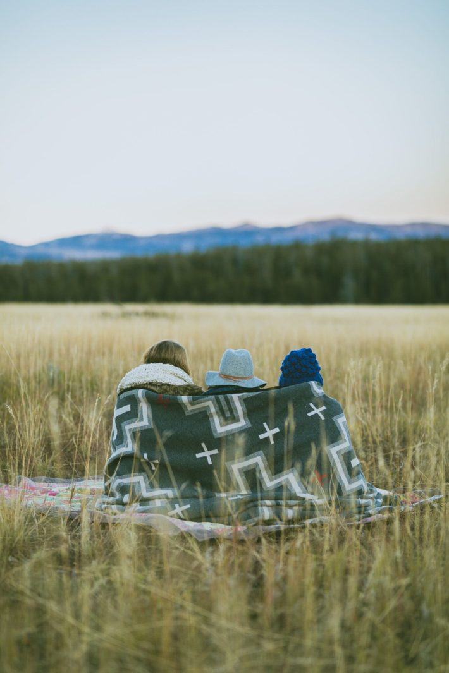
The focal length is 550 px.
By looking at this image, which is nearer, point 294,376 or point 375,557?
point 375,557

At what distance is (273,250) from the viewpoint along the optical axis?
54125 millimetres

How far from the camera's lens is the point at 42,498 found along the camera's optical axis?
10.3 feet

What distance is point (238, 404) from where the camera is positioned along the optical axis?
313 centimetres

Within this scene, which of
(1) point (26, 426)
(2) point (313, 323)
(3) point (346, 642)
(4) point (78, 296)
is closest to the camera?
(3) point (346, 642)

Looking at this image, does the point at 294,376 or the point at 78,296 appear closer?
the point at 294,376

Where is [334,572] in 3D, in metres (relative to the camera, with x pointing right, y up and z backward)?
(0.46, -0.99, -2.31)

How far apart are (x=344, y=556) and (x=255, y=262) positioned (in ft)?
168

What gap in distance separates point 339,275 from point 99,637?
162ft

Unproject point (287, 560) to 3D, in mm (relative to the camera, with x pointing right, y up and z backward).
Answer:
(277, -986, -2422)

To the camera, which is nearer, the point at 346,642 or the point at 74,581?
the point at 346,642

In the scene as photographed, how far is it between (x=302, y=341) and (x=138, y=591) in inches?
207

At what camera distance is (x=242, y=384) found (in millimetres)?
3250

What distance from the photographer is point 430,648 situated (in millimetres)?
1830

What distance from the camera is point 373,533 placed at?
109 inches

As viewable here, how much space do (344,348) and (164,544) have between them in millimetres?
5316

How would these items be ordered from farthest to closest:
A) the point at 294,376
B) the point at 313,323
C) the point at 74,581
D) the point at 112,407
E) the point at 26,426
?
the point at 313,323
the point at 112,407
the point at 26,426
the point at 294,376
the point at 74,581

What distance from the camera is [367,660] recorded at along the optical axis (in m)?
1.79

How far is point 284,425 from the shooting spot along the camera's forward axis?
3066 millimetres

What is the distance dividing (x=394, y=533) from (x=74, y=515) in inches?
65.3

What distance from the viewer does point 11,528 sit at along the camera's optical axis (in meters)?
2.57

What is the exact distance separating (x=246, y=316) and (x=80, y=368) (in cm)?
805

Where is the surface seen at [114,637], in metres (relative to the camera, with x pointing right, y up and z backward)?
(-0.37, -1.01, -1.85)
